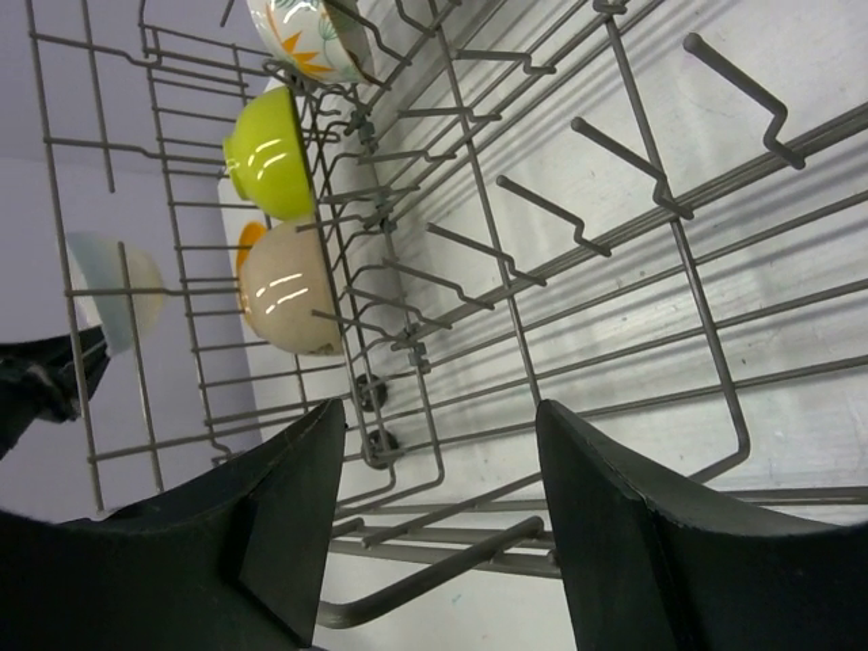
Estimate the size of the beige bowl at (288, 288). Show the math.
Physical span ≈ 9.4 cm
Edge pixels: (272, 229), (297, 354)
Span in the image = sqrt((297 - 272)^2 + (354 - 229)^2) = 127 px
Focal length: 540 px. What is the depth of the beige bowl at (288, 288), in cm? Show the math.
Distance from the camera = focal length * physical span / span in the image = 540 * 9.4 / 127 = 40.0 cm
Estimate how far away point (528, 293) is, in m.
0.339
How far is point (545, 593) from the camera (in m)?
0.358
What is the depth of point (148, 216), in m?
0.806
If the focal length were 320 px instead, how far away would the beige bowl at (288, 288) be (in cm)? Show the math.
Distance from the camera = focal length * physical span / span in the image = 320 * 9.4 / 127 = 23.7 cm
